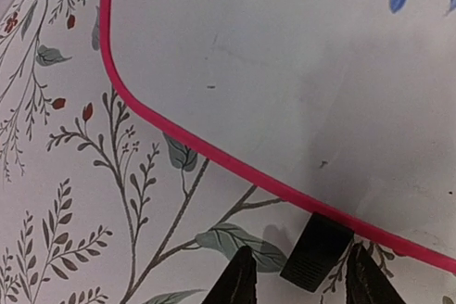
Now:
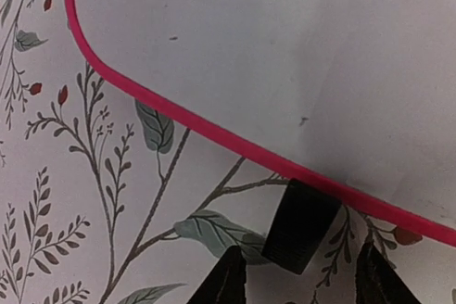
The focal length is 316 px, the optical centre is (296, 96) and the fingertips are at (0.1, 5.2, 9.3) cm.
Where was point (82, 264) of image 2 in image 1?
[101, 271]
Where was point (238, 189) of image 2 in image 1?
[256, 205]
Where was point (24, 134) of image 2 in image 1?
[46, 146]
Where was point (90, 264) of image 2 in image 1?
[110, 271]
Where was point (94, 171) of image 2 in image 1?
[118, 184]
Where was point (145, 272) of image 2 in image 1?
[166, 278]
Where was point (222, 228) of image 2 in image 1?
[241, 239]
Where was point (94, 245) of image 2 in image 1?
[115, 253]
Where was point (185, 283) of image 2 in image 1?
[204, 289]
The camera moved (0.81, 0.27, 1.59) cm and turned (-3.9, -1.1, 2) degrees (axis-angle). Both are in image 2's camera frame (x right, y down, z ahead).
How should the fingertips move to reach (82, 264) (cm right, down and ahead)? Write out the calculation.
Same point in image 1: (101, 271)
Lens distortion: too large to triangulate
Estimated depth ≈ 9.9 cm
Right of the camera ≈ -9.0 cm
Down from the camera ≈ 7.1 cm
Offset = (right, down, depth) - fingertips = (-9.0, 7.1, 9.9) - (0.1, 5.2, 9.3) = (-9.1, 1.9, 0.6) cm
Is that point where the fingertips would close? no
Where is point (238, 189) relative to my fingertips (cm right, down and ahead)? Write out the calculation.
Same point in image 1: (256, 205)
Lens distortion: small
With the camera's turn undone = (256, 205) rotated by (3.9, 1.1, -2) degrees = (266, 182)
Disparity in x = 266 - 238 = 28 px
Pixels from centre = 266 - 296 = -30 px
Depth = (focal length × move right - pixels from centre × move ahead) / disparity = (316 × 0.81 - (-30) × 1.59) / 28 = (255.96 - (-47.7)) / 28 = 303.66 / 28 = 10.8 cm
Right of the camera ≈ -2.1 cm
Down from the camera ≈ 3.4 cm
Offset = (right, down, depth) - fingertips = (-2.1, 3.4, 10.8) - (0.1, 5.2, 9.3) = (-2.2, -1.8, 1.5) cm
Is that point where the fingertips would close? no
